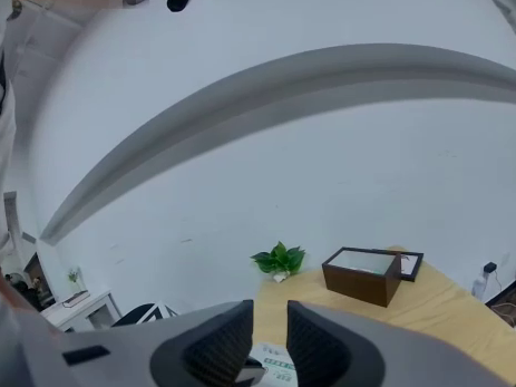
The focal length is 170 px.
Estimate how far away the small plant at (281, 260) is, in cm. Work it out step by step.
Actual size ≈ 19.2 cm
Edge pixels: (261, 271), (302, 250)
Size in the image = sqrt((302 - 261)^2 + (271 - 250)^2) = 46 px
Distance = focal length * actual size / size in the image = 170 * 19.2 / 46 = 71.0 cm
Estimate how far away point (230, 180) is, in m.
0.681
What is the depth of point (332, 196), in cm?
62.9
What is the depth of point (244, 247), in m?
0.724
